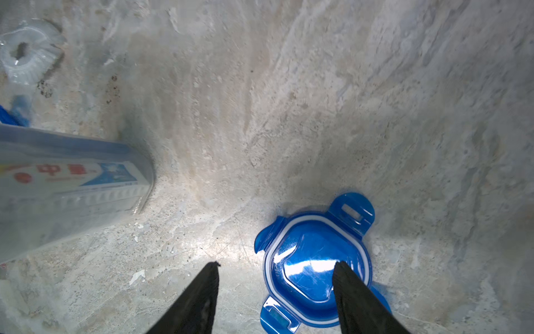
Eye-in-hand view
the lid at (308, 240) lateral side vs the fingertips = right
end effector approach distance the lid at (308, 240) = 4.4 centimetres
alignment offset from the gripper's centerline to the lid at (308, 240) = right by 2.8 centimetres, down by 2.7 centimetres
